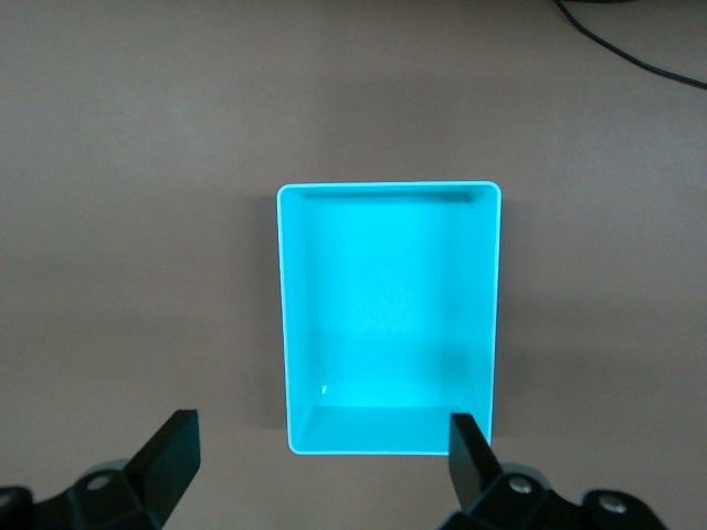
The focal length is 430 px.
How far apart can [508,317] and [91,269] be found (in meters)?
0.58

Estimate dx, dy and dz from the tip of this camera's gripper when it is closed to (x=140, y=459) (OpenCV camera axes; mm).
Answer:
(-48, -7, -47)

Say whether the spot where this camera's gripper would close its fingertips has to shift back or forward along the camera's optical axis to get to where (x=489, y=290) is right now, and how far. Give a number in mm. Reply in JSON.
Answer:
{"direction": "forward", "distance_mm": 312}

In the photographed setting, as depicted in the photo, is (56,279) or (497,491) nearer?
(497,491)

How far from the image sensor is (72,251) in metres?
0.59

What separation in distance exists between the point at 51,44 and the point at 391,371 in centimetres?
61.9

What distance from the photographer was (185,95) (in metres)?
0.55

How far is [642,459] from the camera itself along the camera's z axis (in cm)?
59.5

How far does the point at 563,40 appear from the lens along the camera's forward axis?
517 millimetres

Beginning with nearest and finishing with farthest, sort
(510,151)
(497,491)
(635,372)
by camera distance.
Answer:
(497,491) < (510,151) < (635,372)

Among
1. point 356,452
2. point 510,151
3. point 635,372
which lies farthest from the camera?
point 635,372

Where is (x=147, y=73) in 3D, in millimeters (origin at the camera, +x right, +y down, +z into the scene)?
(-269, -249, 546)

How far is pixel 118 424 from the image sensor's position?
62.6cm

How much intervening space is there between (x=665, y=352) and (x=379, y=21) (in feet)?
1.88

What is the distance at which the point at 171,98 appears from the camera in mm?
550

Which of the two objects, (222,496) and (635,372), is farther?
(222,496)

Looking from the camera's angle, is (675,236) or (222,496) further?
(222,496)

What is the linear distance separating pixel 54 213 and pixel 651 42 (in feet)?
2.62

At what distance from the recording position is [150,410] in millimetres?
620

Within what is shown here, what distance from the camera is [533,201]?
1.799 feet

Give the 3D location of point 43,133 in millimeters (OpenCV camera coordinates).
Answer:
(-417, -179, 565)

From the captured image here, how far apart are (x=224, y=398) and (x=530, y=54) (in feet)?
2.00

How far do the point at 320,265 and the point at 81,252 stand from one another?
33.5 cm

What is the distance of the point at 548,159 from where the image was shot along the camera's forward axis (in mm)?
539

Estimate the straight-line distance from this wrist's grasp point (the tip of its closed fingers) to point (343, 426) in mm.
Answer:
415

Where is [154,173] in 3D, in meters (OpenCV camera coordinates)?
(-0.269, -0.124, 0.566)

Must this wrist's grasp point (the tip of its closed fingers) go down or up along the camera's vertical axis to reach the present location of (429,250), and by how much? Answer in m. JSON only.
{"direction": "up", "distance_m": 0.082}
